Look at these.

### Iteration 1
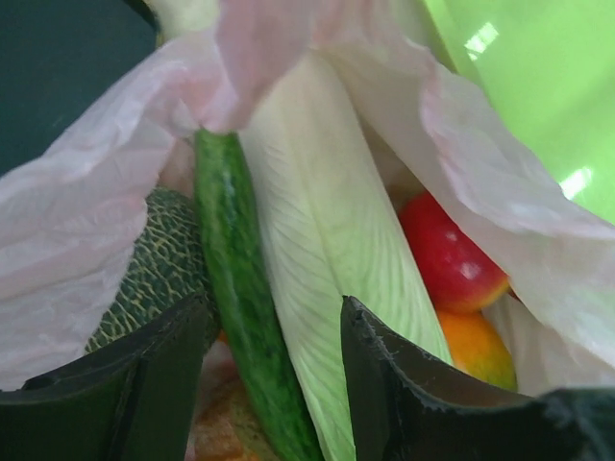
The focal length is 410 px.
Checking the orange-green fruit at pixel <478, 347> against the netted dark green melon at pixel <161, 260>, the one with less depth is the netted dark green melon.

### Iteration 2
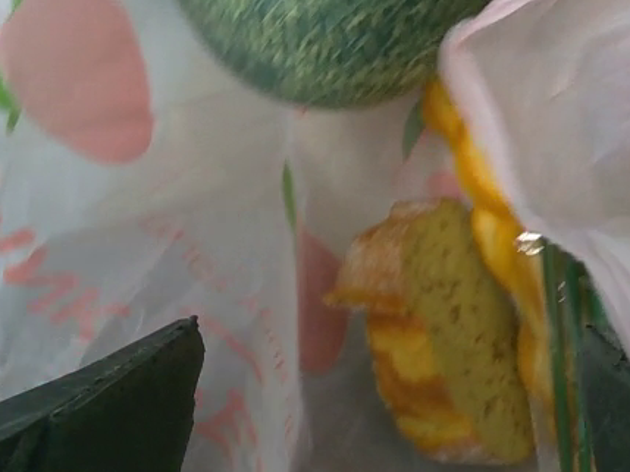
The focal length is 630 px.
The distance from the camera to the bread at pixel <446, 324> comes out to 0.234 metres.
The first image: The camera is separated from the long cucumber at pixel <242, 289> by 0.197 metres.
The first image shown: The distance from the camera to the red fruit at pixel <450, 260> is 0.219 metres.

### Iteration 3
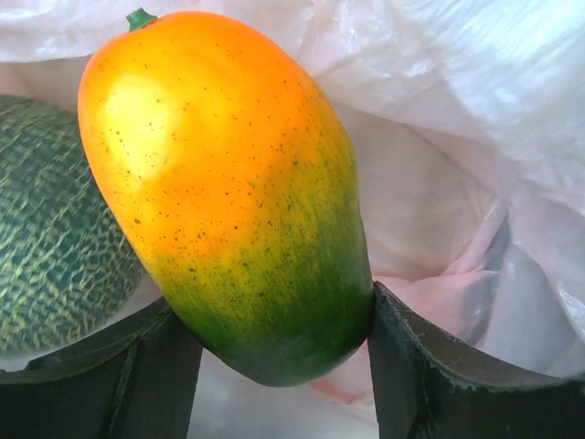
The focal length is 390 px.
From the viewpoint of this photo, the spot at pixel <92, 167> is 0.089 metres away.

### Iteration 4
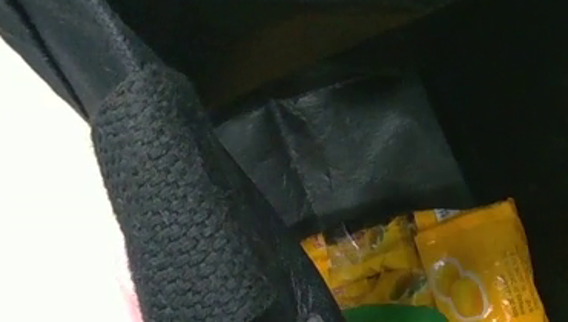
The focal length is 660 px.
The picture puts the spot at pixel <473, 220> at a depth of 0.330 metres.
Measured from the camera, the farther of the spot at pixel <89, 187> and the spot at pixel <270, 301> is the spot at pixel <89, 187>.
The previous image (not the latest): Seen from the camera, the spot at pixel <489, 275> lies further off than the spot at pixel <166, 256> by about 0.110 metres.
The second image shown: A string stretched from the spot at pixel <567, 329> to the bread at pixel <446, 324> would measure 0.048 metres.
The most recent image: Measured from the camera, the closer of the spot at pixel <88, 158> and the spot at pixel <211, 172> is the spot at pixel <211, 172>.
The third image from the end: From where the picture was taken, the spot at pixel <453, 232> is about 0.260 metres away.
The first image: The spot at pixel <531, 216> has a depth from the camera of 0.141 metres.
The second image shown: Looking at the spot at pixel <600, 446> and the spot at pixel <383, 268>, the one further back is the spot at pixel <383, 268>.
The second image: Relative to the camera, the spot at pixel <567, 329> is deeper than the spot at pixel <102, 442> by 0.128 metres.
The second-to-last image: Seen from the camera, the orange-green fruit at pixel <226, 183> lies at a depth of 0.083 metres.
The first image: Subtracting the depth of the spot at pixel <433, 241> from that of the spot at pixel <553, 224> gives -0.082 metres.
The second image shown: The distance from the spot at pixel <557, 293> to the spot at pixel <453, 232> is 0.051 metres.
